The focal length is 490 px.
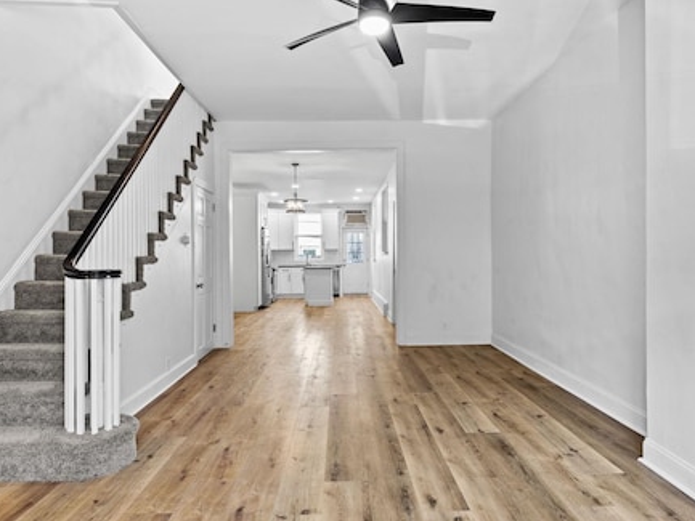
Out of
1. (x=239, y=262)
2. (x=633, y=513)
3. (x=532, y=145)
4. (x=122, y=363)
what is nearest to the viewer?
(x=633, y=513)

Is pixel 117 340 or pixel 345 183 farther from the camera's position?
pixel 345 183

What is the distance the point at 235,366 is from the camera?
508 centimetres

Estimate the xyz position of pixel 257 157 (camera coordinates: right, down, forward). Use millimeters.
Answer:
(-1513, -1735, 8127)

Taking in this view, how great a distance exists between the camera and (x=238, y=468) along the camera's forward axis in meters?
2.66

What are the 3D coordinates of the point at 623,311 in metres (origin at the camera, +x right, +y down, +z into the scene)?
(1.88, 0.35, 3.30)

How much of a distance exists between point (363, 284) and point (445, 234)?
8.11 meters

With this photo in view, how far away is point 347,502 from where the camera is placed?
89.6 inches

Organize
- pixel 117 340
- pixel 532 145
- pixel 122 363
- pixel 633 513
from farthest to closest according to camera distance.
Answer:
pixel 532 145
pixel 122 363
pixel 117 340
pixel 633 513

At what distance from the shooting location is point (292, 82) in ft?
15.0

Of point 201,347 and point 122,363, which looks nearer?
point 122,363

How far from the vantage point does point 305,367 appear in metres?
5.00

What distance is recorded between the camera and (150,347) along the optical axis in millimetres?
3950

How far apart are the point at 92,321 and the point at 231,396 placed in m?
1.59

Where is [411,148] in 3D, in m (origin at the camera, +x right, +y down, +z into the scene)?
(0.80, -1.40, 6.01)

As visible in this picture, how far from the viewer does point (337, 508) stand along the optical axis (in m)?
2.22

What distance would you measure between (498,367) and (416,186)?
2383mm

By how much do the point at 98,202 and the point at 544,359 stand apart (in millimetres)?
4348

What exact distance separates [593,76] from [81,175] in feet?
14.4

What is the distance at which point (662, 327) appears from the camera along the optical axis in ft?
8.26

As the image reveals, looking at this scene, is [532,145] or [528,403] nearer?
[528,403]

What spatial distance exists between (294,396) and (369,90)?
9.92ft

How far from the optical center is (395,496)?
2.33 m
